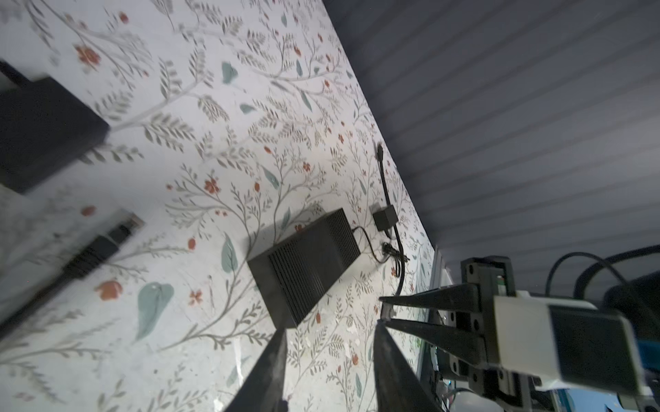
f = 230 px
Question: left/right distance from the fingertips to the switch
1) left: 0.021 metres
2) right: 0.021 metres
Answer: 1)

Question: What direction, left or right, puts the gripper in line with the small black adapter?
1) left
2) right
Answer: 2)

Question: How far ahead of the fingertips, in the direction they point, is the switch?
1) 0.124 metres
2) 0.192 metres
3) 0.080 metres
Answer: 1)

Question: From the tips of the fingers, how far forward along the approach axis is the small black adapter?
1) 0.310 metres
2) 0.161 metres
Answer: 1)

